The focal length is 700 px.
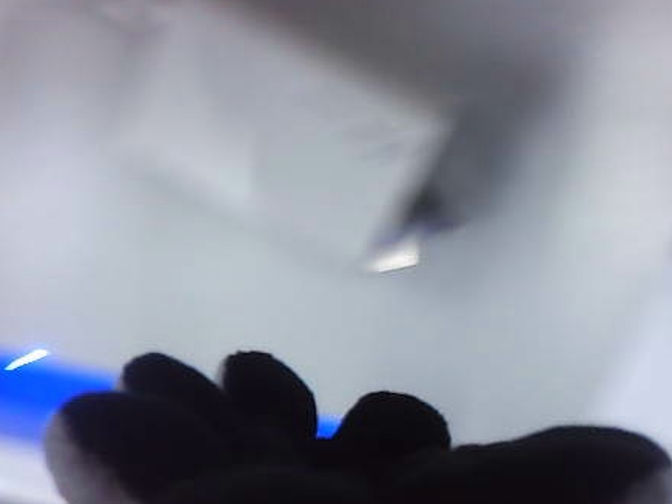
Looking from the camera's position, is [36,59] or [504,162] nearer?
[504,162]

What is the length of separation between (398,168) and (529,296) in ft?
0.212

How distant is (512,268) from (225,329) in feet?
0.304

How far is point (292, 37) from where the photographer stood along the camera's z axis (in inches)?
6.27

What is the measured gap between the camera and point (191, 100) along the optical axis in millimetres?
164

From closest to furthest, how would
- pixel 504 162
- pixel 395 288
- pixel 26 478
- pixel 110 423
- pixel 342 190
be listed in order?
pixel 110 423, pixel 342 190, pixel 504 162, pixel 395 288, pixel 26 478

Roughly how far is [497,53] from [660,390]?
0.108 metres

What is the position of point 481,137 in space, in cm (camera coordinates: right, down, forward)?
(3.8, -3.0, 18.3)

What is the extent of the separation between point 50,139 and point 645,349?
0.183 m

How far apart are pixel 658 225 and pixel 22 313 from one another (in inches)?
7.92

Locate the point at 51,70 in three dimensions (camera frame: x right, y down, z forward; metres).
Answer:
(-0.078, -0.050, 0.207)

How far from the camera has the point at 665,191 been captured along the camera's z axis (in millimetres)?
176

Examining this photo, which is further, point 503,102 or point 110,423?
point 503,102

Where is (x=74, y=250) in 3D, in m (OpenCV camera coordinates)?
(-0.081, 0.000, 0.229)

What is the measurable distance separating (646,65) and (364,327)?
0.106m

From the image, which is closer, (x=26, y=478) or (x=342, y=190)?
(x=342, y=190)

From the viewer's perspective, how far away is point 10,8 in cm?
20.3

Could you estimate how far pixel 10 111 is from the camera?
216 mm

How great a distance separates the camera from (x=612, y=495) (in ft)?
0.202

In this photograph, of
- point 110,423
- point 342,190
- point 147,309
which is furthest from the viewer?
point 147,309

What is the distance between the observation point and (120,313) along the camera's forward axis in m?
0.234

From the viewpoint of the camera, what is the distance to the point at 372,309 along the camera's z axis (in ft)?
0.691

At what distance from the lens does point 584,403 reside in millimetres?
205
